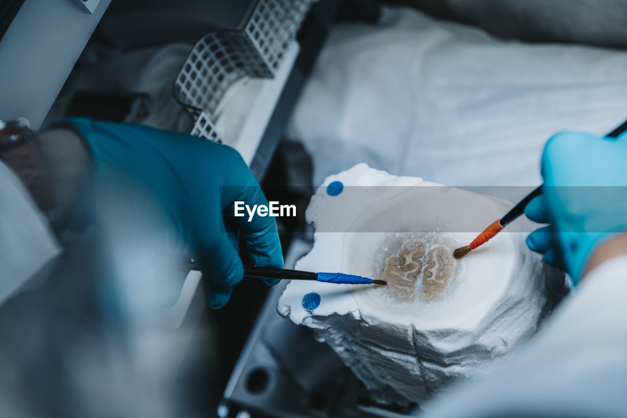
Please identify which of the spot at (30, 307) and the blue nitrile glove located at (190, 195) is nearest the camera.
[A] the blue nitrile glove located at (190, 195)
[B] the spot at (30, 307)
[B]

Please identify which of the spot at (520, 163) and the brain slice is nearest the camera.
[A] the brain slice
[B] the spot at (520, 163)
[A]

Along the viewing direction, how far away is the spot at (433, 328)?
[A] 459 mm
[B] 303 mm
[B]

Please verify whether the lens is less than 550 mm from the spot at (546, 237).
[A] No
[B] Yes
[B]

